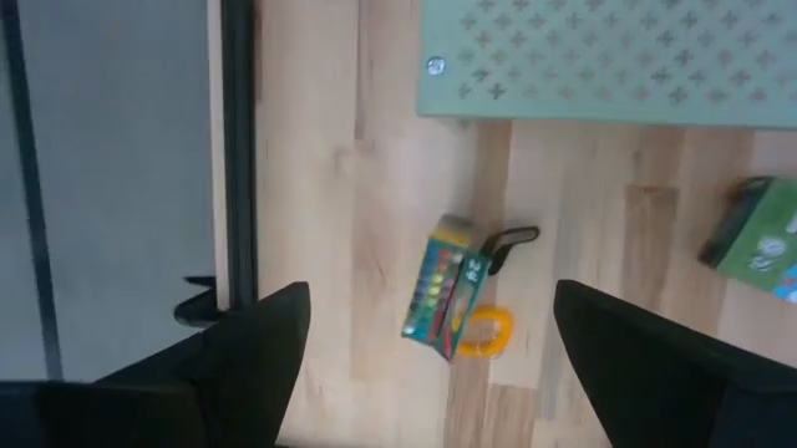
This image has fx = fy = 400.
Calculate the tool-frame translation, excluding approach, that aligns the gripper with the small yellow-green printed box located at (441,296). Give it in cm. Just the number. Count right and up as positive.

+1.5, -7.4

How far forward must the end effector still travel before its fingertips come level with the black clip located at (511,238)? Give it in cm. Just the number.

21.5

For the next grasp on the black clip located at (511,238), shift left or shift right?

right

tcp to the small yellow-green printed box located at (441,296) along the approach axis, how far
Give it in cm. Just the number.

13.2

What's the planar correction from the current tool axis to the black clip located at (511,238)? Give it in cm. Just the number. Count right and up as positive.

+8.0, -6.7

